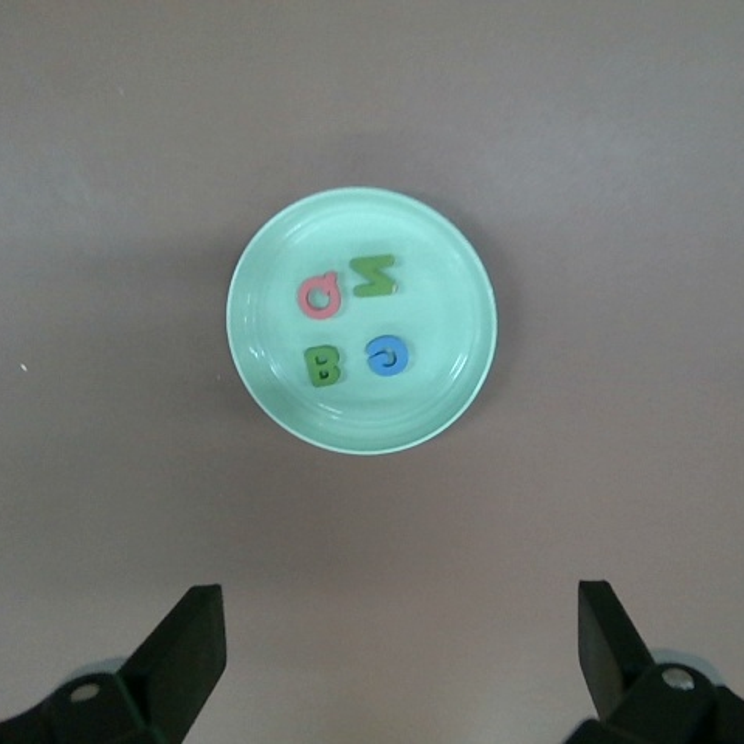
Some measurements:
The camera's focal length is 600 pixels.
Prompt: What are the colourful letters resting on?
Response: A mint-green plate

Prompt: what move, relative to the hand itself, reaches the blue letter located at (388, 355)
Use inches.
Response: It's 1.0 inches to the left, 1.5 inches up and 12.0 inches forward.

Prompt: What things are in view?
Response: Plate, four letters, two gripper fingers

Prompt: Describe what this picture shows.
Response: A mint-green plate holding one pink, one blue and two green letters sits on a plain greyish-brown surface, with two black gripper fingers at the bottom edge.

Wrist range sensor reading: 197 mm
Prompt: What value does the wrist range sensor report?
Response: 197 mm

